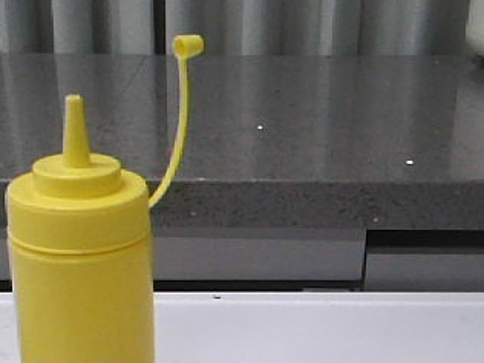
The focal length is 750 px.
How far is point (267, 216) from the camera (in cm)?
57.9
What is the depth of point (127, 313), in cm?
32.9
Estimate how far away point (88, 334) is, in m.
0.326
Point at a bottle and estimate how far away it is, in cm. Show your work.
Position in the image: (80, 255)
Endpoints: (12, 265), (151, 282)
Size in pixels = sqrt((151 - 12)**2 + (282 - 265)**2) = 140 px
True size ~ 6.1 cm
Depth = focal length * true size / size in pixels = 750 * 6.1 / 140 = 32.7 cm
